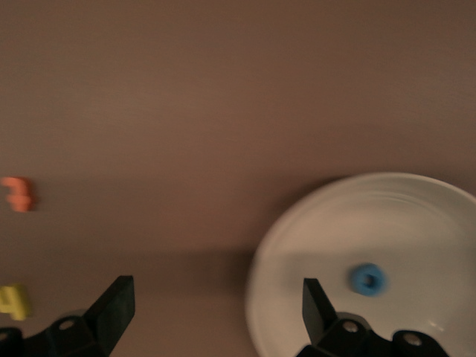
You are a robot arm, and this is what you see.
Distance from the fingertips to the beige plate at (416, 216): 156 mm.
